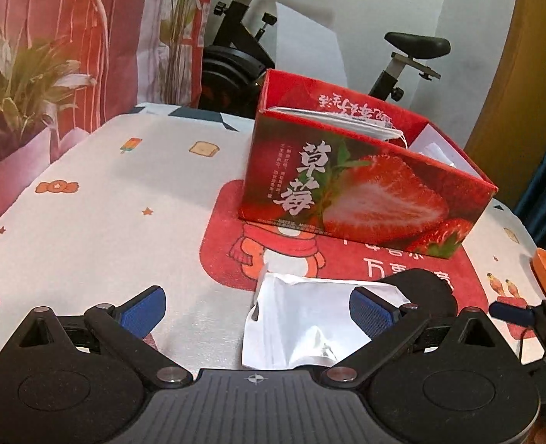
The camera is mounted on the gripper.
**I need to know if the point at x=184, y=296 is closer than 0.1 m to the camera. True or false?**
False.

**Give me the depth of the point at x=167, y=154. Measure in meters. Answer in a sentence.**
From the lens, the point at x=167, y=154 is about 0.403 m away.

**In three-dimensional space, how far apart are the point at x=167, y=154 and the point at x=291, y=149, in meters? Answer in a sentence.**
distance from the point at x=167, y=154 to the point at x=291, y=149 is roughly 0.220 m

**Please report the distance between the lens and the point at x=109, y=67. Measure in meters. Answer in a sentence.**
The point at x=109, y=67 appears at a camera distance of 0.387 m.

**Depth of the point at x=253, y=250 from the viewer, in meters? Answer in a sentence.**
Relative to the camera, the point at x=253, y=250 sits at a depth of 0.301 m.

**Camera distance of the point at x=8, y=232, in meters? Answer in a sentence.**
The estimated depth of the point at x=8, y=232 from the camera is 0.219 m.

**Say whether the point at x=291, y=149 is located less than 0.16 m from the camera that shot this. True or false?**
False.

